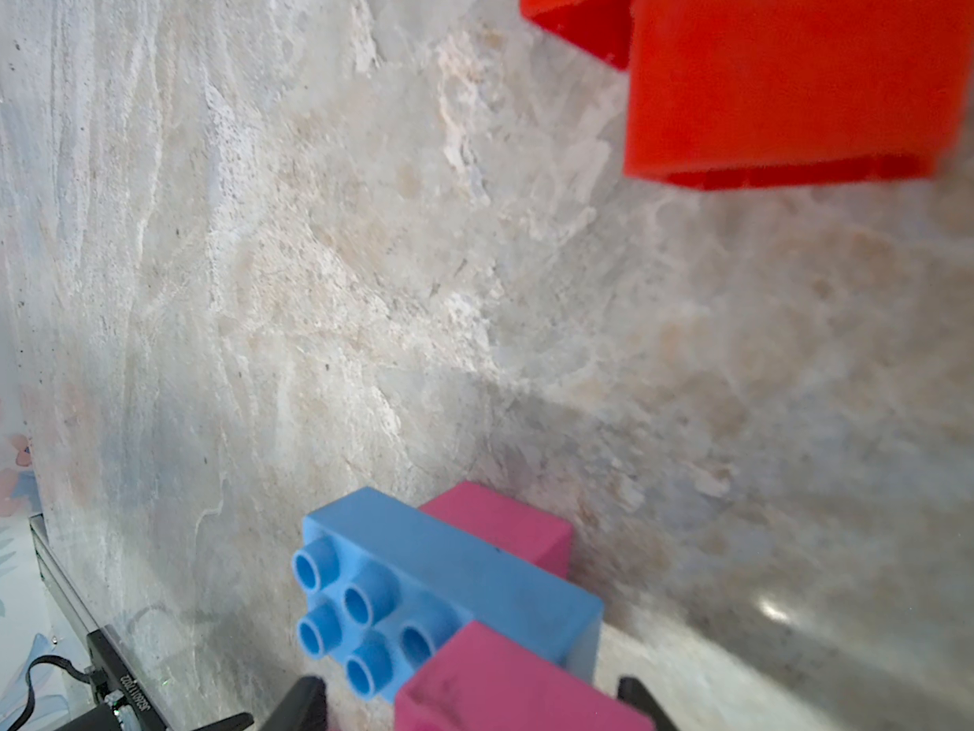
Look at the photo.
If the gripper is at the image centre, which way, left or right, must it move in the image to reach the red stepped lego assembly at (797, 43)?
Options: right | left
right
Suppose a toss meant for the blue brick at (398, 578) hit the red stepped lego assembly instead. Did it go wide to the left or right of the target, as seen by the camera?
Options: right | left
right
Suppose a haze effect is added that grows stronger toward the bottom of the picture; which of the red stepped lego assembly or the blue brick at (398, 578) looks hazier?
Options: the red stepped lego assembly | the blue brick
the blue brick
Would the red stepped lego assembly need a longer hook than the blue brick at (398, 578) to pull it in to the camera?
Options: no | yes
no
